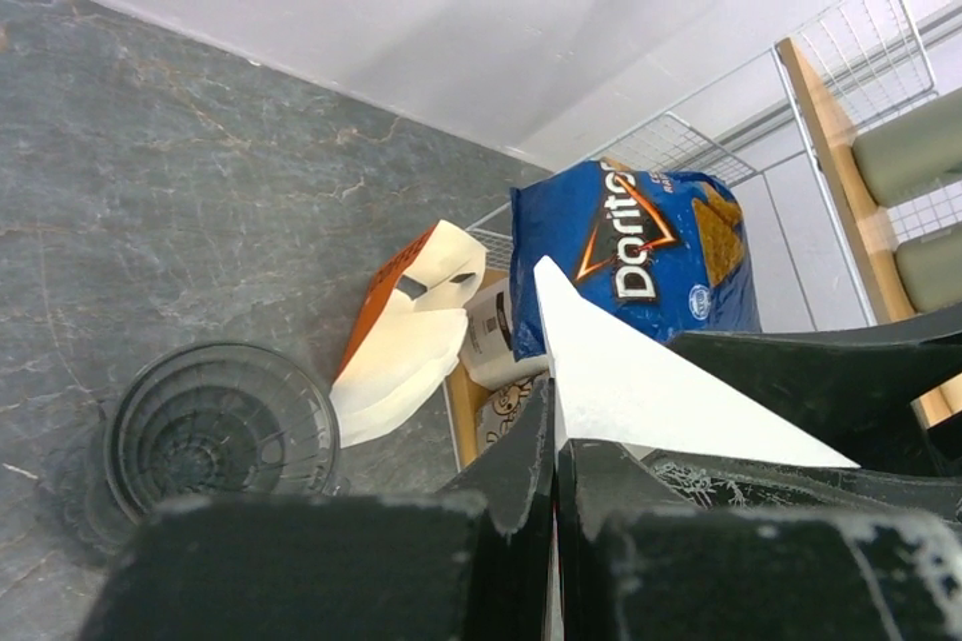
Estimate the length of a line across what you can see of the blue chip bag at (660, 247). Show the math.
Actual size ≈ 21.2 cm
Endpoints: (511, 265), (745, 237)
Size in pixels = √((745 − 511)² + (265 − 237)²) = 236 px
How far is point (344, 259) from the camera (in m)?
0.566
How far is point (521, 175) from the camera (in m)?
0.836
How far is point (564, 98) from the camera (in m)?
0.742
